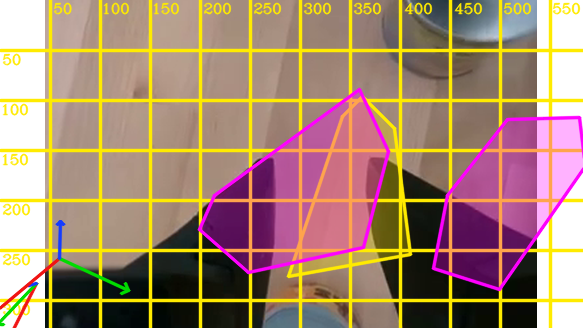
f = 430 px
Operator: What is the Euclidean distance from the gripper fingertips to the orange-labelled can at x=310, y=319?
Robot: Looks like 13.9 cm.
